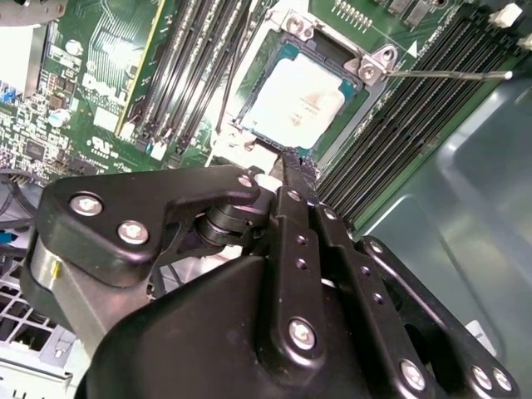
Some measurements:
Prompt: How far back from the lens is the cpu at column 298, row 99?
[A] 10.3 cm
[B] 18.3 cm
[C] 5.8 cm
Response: [B] 18.3 cm

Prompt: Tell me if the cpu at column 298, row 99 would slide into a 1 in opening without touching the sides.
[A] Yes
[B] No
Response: [B] No

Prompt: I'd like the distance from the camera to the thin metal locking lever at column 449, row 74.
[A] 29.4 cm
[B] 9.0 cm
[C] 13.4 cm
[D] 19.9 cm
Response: [C] 13.4 cm

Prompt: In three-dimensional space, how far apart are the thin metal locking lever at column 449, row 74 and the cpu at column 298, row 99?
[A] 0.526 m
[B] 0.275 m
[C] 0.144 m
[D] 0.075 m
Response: [D] 0.075 m

